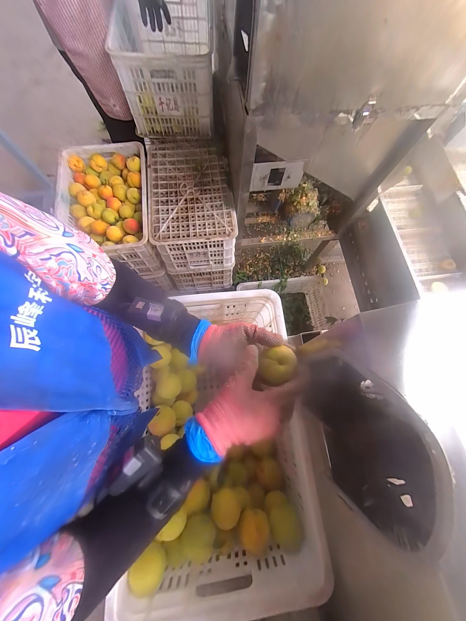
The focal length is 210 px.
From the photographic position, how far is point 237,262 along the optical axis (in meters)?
1.550

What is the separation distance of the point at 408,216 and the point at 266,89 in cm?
112.0

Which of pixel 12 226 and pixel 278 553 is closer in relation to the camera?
pixel 12 226

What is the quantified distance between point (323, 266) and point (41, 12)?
5.569 ft

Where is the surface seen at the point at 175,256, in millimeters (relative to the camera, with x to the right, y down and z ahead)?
(-253, -243, 917)

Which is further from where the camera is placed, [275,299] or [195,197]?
[195,197]

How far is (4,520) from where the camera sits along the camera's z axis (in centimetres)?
15.3

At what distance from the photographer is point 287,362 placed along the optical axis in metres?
0.308

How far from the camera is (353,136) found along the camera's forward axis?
0.647 meters

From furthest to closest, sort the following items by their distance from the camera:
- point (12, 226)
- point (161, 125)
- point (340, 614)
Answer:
point (161, 125)
point (340, 614)
point (12, 226)

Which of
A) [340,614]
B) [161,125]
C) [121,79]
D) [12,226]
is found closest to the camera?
[12,226]

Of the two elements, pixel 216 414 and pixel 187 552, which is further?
pixel 187 552

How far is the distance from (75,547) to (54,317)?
0.255 metres

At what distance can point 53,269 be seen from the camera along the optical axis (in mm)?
208

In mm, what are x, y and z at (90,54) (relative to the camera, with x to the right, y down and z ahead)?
(-502, -908, 712)

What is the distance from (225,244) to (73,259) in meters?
0.688

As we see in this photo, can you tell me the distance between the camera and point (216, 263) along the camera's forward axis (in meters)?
1.036

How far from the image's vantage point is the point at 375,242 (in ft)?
3.892

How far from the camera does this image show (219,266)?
106.3 cm

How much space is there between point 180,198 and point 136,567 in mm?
1042

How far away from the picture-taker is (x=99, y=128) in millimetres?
1919

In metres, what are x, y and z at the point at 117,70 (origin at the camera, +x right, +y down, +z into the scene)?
(-0.412, -0.856, 0.720)

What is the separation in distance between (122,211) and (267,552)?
3.811ft
